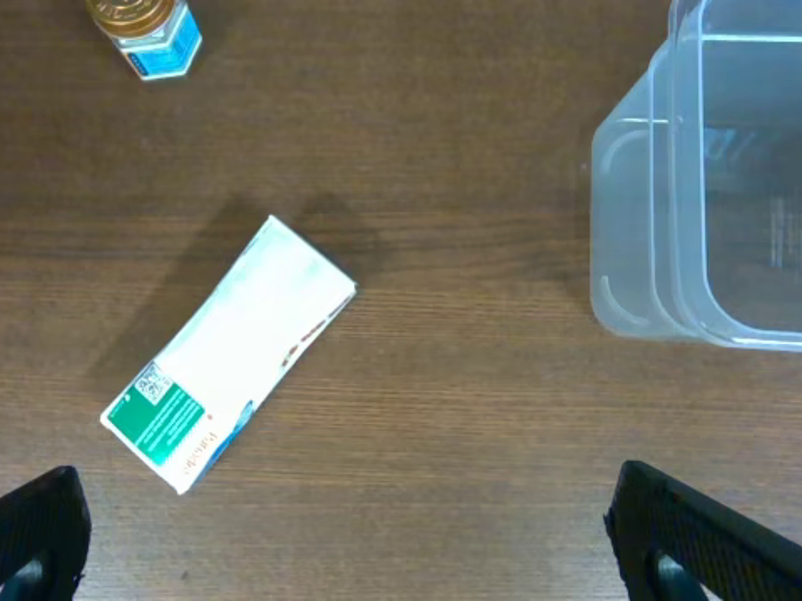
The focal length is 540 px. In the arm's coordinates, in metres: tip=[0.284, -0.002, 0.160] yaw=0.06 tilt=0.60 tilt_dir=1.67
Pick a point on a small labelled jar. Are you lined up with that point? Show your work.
Small labelled jar: pixel (149, 25)
Spot straight below the gripper: (358, 422)
Gap right in the picture ≈ -0.097 m
Gap up in the picture ≈ 0.181 m
Picture right, in the arm's axes = (cos(yaw), sin(yaw)) = (cos(0.06), sin(0.06)) = (0.998, 0.060)
Picture up, in the arm's axes = (-sin(yaw), cos(yaw)) = (-0.060, 0.998)
Move = gap right * picture right + gap up * picture up = -0.097 * (0.998, 0.060) + 0.181 * (-0.060, 0.998) = (-0.108, 0.175) m
Goal = tip + move = (0.284, -0.002) + (-0.108, 0.175) = (0.176, 0.173) m
Length of the move = sqrt((-0.108)^2 + 0.175^2) = 0.206 m
Lined up (within 0.02 m)? 0.206 >= 0.02, so no
